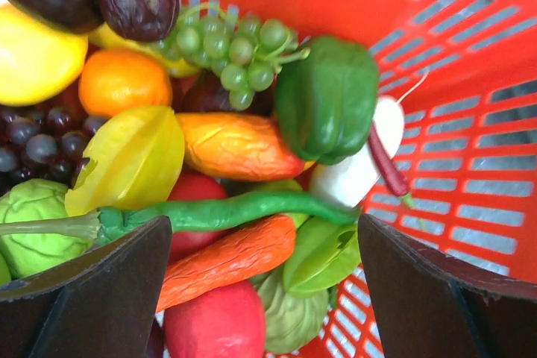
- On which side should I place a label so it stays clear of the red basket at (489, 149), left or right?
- Left.
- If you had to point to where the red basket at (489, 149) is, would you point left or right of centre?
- Right.
